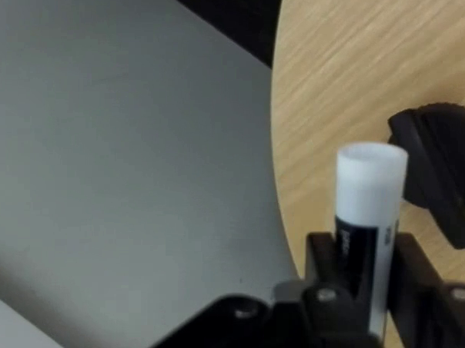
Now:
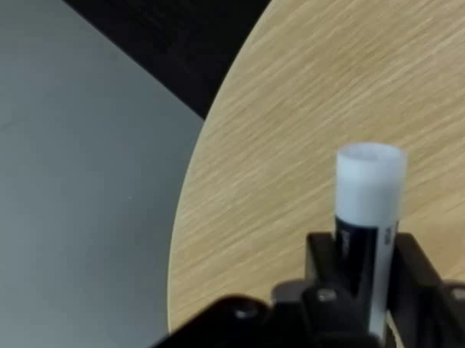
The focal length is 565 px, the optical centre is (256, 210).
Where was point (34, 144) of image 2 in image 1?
[144, 87]
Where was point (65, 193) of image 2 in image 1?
[172, 125]
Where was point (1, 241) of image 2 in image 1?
[120, 153]
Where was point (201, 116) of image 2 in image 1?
hidden
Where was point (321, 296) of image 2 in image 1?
on the gripper
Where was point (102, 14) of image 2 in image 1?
[196, 1]
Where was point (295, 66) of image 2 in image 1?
out of view
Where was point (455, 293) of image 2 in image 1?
on the gripper
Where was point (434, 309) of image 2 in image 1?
on the gripper
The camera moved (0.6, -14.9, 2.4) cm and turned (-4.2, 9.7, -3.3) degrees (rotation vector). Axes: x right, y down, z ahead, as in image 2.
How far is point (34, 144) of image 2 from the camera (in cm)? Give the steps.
Match in image 1: (144, 87)
Lens distortion: small
With the camera's turn undone = (144, 87) rotated by (4.2, -9.7, 3.3) degrees = (46, 26)
Shift in y = 26 − 144 = -118 px
Pixels from centre = 26 − 210 = -184 px
Depth = (focal length × move down − pixels from centre × move ahead) / shift = (565 × (-14.9) − (-184) × 2.4) / (-118) = (-8418.5 − (-441.6)) / (-118) = -7976.9 / (-118) = 67.6 cm
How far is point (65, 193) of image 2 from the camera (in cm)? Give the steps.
Match in image 1: (172, 125)
Lens distortion: small
With the camera's turn undone = (172, 125) rotated by (4.2, -9.7, 3.3) degrees = (75, 70)
Shift in y = 70 − 193 = -123 px
Pixels from centre = 70 − 210 = -140 px
Depth = (focal length × move down − pixels from centre × move ahead) / shift = (565 × (-14.9) − (-140) × 2.4) / (-123) = (-8418.5 − (-336)) / (-123) = -8082.5 / (-123) = 65.7 cm
